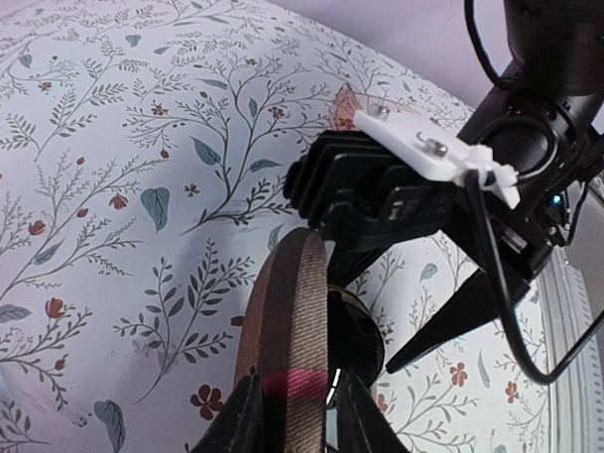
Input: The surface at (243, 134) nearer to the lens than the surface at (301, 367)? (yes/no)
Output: no
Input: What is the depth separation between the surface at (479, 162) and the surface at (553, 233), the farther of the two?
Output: roughly 290 millimeters
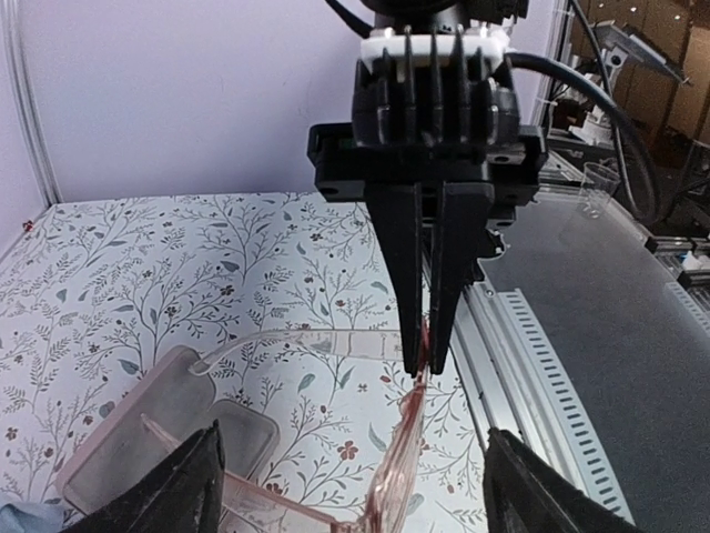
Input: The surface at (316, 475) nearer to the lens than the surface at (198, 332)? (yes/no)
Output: yes
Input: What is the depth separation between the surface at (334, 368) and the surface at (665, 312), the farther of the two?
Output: roughly 81 millimeters
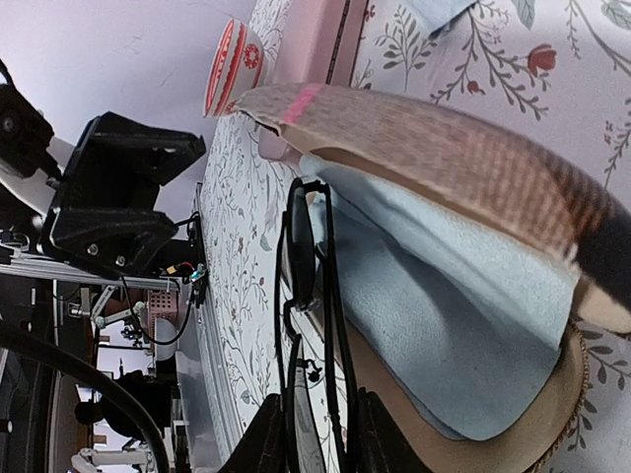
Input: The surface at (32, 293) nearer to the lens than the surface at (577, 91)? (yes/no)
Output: no
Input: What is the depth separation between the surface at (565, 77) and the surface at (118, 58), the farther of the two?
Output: roughly 438 millimeters
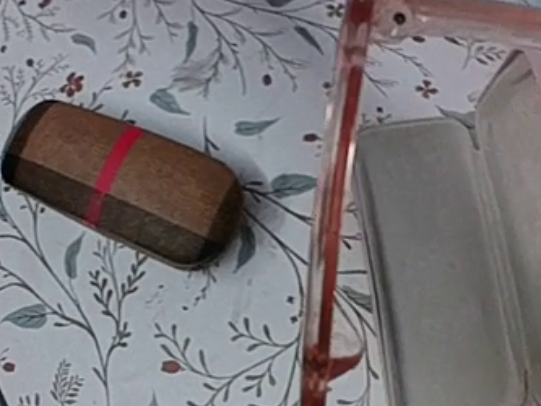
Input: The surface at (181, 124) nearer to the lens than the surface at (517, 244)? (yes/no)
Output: no
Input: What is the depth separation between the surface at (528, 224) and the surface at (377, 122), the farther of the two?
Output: roughly 71 millimeters
